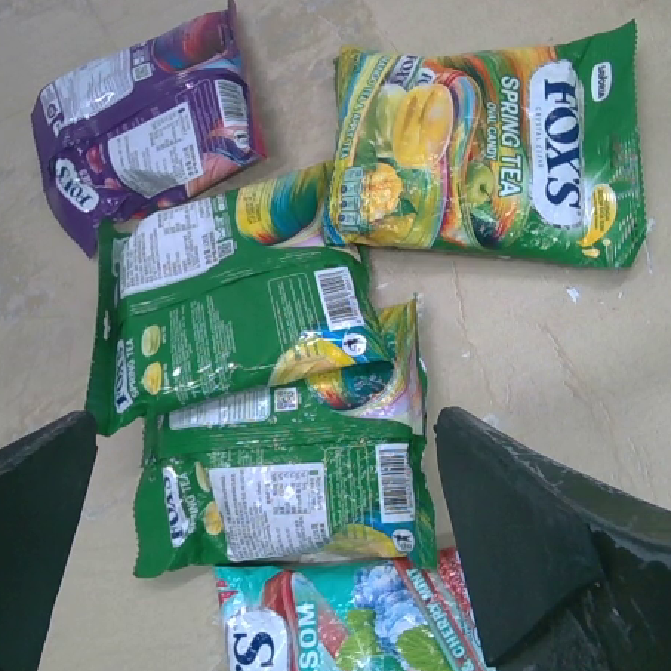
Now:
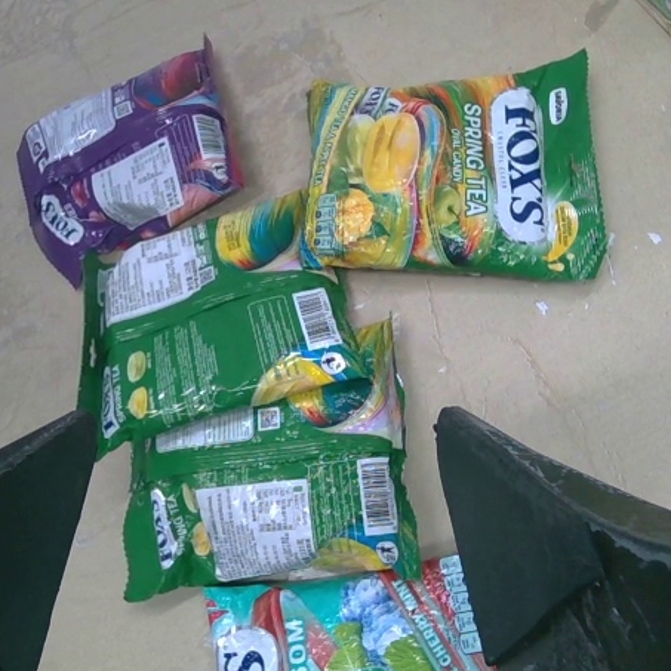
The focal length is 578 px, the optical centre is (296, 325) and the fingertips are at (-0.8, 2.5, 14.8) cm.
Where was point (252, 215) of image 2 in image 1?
[273, 187]
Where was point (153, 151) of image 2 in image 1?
[172, 117]
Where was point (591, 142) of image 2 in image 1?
[636, 122]
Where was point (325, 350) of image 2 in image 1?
[346, 331]
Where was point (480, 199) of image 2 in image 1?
[515, 178]
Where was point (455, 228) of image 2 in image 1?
[487, 208]
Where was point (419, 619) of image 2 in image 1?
[434, 609]
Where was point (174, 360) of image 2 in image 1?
[190, 335]
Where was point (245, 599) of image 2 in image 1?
[256, 580]
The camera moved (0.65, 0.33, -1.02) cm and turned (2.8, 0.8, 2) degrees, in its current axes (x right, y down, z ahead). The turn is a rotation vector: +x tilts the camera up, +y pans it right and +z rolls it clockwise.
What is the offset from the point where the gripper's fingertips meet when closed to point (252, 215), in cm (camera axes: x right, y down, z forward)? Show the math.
Match in image 1: (273, 187)
Lens distortion: small
Without the rotation = (273, 187) rotated by (-2.8, -0.8, -2) degrees = (261, 217)
Parallax in x = 261 - 252 = 9 px, too small to triangulate
Depth ≈ 35.0 cm
Right of the camera = (x - centre x) * depth / focal length = (252 - 296) * 35.0 / 578 = -2.7 cm
Down from the camera = (y - centre y) * depth / focal length = (215 - 325) * 35.0 / 578 = -6.7 cm
Offset = (right, down, depth) - fingertips = (-2.7, -6.7, 35.0) - (-0.8, 2.5, 14.8) = (-1.9, -9.2, 20.2) cm
Between the fingers? no
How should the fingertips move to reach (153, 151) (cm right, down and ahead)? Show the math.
Match in image 1: (172, 117)
Lens distortion: small
Without the rotation = (172, 117) rotated by (-2.8, -0.8, -2) degrees = (159, 152)
Parallax in x = 159 - 153 = 6 px, too small to triangulate
Depth ≈ 36.5 cm
Right of the camera = (x - centre x) * depth / focal length = (153 - 296) * 36.5 / 578 = -9.0 cm
Down from the camera = (y - centre y) * depth / focal length = (151 - 325) * 36.5 / 578 = -11.0 cm
Offset = (right, down, depth) - fingertips = (-9.0, -11.0, 36.5) - (-0.8, 2.5, 14.8) = (-8.2, -13.5, 21.7) cm
Between the fingers? no
